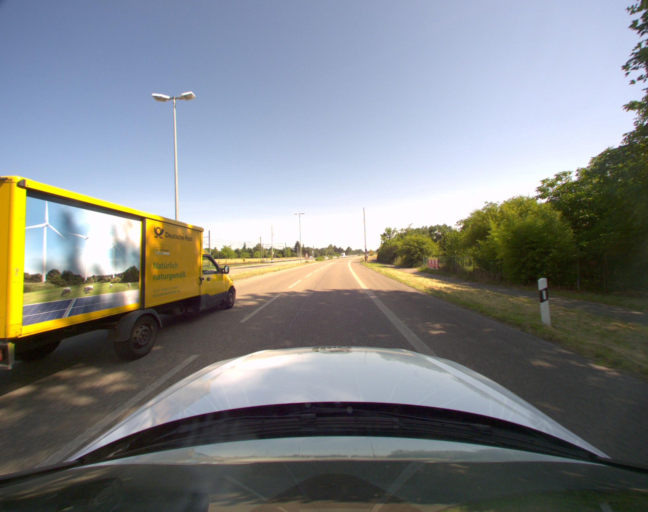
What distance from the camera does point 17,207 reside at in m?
2.28

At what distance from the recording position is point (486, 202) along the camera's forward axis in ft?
74.5

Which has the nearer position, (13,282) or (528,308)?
(13,282)

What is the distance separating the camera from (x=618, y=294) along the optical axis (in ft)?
35.4

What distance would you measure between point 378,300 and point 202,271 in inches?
210

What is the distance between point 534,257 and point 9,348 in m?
17.9

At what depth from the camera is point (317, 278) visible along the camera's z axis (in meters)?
16.3

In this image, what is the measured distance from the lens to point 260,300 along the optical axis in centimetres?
830

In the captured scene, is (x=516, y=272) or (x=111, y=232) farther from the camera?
(x=516, y=272)

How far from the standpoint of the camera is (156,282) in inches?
159

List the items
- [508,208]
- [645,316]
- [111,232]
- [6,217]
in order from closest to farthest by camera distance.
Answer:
[6,217]
[111,232]
[645,316]
[508,208]

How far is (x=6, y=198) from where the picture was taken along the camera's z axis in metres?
2.20

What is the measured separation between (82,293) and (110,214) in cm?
104

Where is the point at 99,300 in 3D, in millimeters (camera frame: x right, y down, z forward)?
(-2851, 565, 3017)

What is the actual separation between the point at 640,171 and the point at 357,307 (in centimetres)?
1463

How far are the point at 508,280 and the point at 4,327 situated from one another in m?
18.5

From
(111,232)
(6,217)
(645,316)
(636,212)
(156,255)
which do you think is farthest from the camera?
(636,212)

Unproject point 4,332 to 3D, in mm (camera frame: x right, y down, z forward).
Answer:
(-2904, 686, 2175)

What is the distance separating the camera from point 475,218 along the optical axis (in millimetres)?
18539

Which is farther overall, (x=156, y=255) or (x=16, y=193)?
(x=156, y=255)

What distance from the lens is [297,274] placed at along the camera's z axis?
2052cm

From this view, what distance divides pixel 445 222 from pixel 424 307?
80.1m

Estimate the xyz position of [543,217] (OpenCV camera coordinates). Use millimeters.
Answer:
(11942, -2021, 13500)
